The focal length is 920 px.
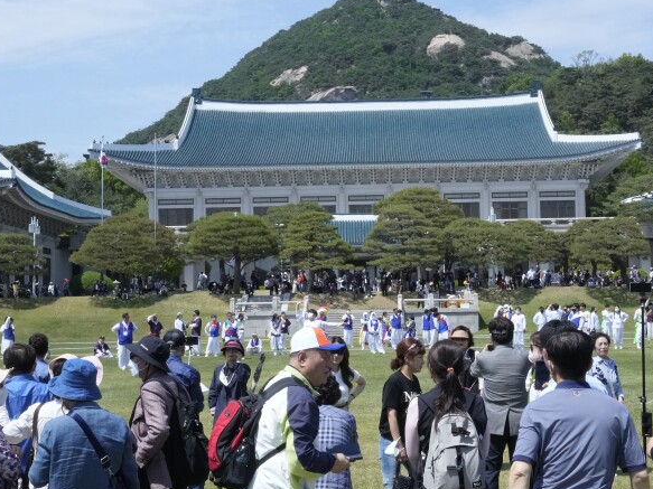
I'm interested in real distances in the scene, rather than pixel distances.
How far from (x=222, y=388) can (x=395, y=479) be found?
3.22 meters

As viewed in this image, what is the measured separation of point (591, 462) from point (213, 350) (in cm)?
2534

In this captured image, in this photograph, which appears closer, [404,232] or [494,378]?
[494,378]

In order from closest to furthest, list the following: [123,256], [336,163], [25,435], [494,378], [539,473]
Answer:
1. [539,473]
2. [25,435]
3. [494,378]
4. [123,256]
5. [336,163]

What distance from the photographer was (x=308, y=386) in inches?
186

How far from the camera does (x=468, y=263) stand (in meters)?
43.8

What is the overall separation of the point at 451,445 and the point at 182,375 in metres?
3.16

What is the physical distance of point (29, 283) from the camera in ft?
172

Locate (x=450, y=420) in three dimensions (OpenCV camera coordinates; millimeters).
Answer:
(643, 908, 4729)

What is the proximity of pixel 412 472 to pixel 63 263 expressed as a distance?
5525 centimetres

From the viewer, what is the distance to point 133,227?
137 feet

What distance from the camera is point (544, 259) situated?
43276 mm

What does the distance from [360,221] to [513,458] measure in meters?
45.2

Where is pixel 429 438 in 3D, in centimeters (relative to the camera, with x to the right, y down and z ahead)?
(55, 103, 488)

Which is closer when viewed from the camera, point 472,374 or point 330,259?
point 472,374

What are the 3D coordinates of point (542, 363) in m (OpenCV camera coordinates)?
(1.84, 1.01, 7.78)

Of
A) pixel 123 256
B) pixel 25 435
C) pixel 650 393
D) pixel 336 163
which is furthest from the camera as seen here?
pixel 336 163

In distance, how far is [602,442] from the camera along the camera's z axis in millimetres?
4123

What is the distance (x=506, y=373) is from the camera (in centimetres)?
671

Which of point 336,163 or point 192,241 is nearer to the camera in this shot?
point 192,241

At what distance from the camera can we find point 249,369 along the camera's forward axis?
8436 mm

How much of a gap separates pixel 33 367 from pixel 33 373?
0.21m

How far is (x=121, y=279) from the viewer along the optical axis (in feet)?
173
